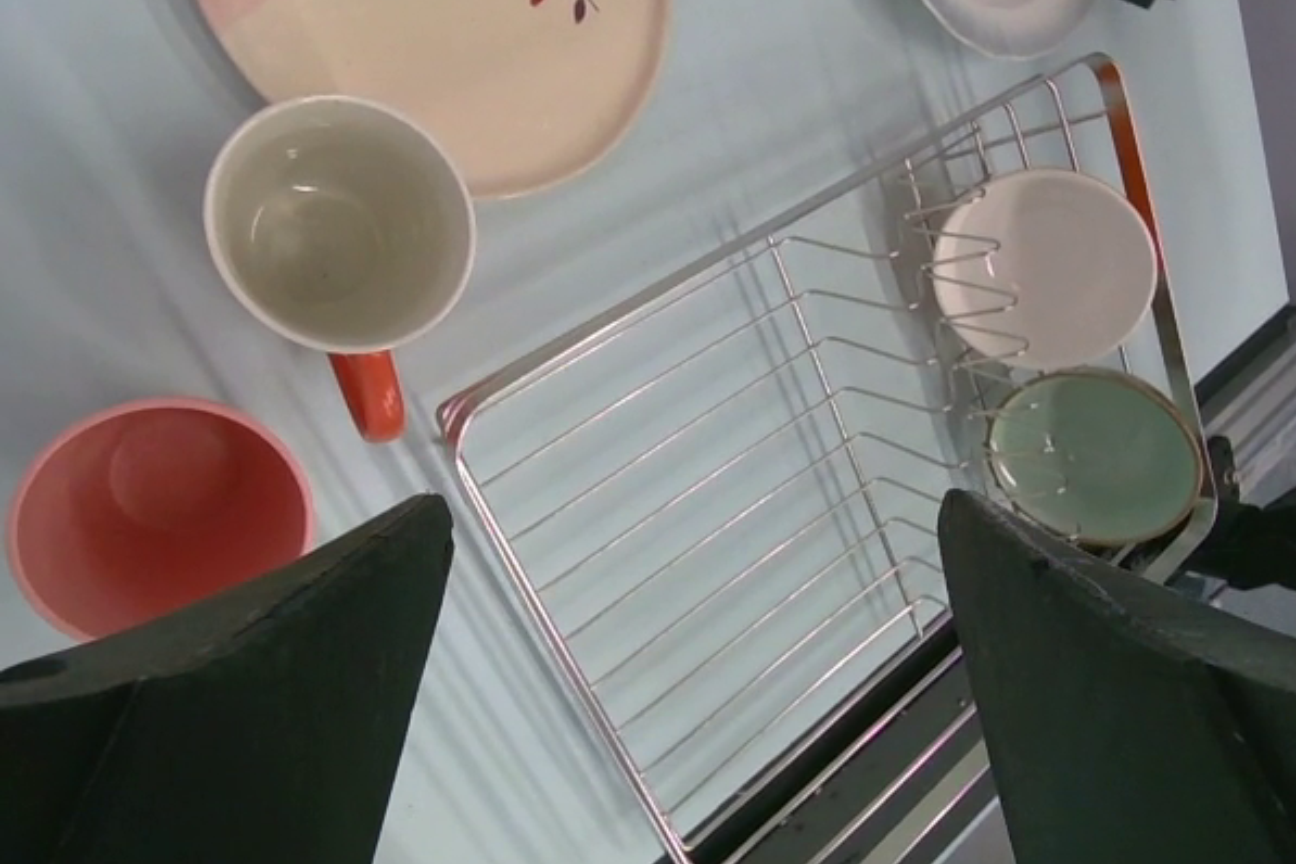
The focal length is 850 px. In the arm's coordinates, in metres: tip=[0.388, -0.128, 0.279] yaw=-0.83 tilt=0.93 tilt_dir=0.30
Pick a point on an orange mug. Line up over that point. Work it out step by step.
Orange mug: pixel (339, 224)
Where the gripper would land: (404, 420)
Error right in the picture ≈ -0.026 m
Error up in the picture ≈ 0.084 m
Picture right, in the arm's axes = (cos(yaw), sin(yaw)) = (cos(-0.83), sin(-0.83)) = (0.675, -0.738)
Picture up, in the arm's axes = (-sin(yaw), cos(yaw)) = (0.738, 0.675)
Move = error right * picture right + error up * picture up = -0.026 * (0.675, -0.738) + 0.084 * (0.738, 0.675) = (0.044, 0.076) m
Goal = tip + move = (0.388, -0.128) + (0.044, 0.076) = (0.432, -0.052) m
Length of the move = sqrt(0.044^2 + 0.076^2) = 0.088 m
Already lined up (within 0.02 m)? 0.088 >= 0.02, so no
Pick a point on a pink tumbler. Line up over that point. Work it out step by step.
Pink tumbler: pixel (166, 500)
Where the gripper would land: (404, 420)
Error right in the picture ≈ -0.093 m
Error up in the picture ≈ -0.028 m
Picture right, in the arm's axes = (cos(yaw), sin(yaw)) = (cos(-0.83), sin(-0.83)) = (0.675, -0.738)
Picture up, in the arm's axes = (-sin(yaw), cos(yaw)) = (0.738, 0.675)
Move = error right * picture right + error up * picture up = -0.093 * (0.675, -0.738) + (-0.028) * (0.738, 0.675) = (-0.083, 0.050) m
Goal = tip + move = (0.388, -0.128) + (-0.083, 0.050) = (0.305, -0.078) m
Length of the move = sqrt((-0.083)^2 + 0.050^2) = 0.097 m
Already lined up (within 0.02 m)? 0.097 >= 0.02, so no
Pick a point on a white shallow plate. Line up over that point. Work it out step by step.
White shallow plate: pixel (1069, 257)
Where the gripper would land: (404, 420)
Error right in the picture ≈ 0.335 m
Error up in the picture ≈ 0.081 m
Picture right, in the arm's axes = (cos(yaw), sin(yaw)) = (cos(-0.83), sin(-0.83)) = (0.675, -0.738)
Picture up, in the arm's axes = (-sin(yaw), cos(yaw)) = (0.738, 0.675)
Move = error right * picture right + error up * picture up = 0.335 * (0.675, -0.738) + 0.081 * (0.738, 0.675) = (0.286, -0.193) m
Goal = tip + move = (0.388, -0.128) + (0.286, -0.193) = (0.674, -0.321) m
Length of the move = sqrt(0.286^2 + (-0.193)^2) = 0.345 m
Already lined up (within 0.02 m)? 0.345 >= 0.02, so no
